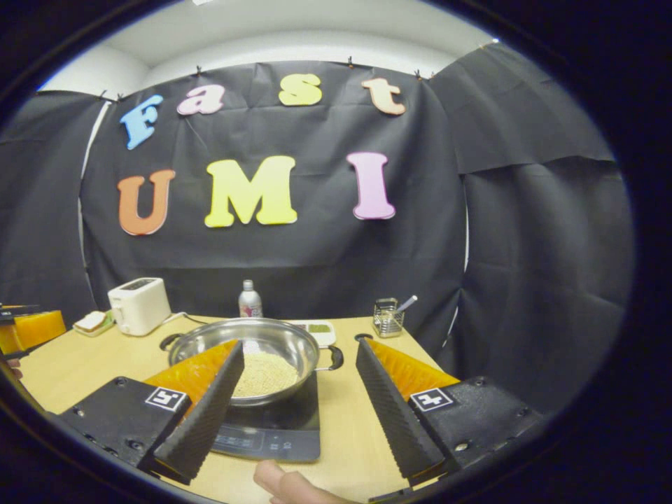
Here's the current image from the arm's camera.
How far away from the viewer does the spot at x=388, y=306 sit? 69.7 centimeters
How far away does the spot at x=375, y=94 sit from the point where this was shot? 87.2 centimeters
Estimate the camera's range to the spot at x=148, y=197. 69.0 centimeters
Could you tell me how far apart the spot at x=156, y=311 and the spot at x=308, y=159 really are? 88.6 centimeters
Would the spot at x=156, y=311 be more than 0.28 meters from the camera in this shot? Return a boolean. true
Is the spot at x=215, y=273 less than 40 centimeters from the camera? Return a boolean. false
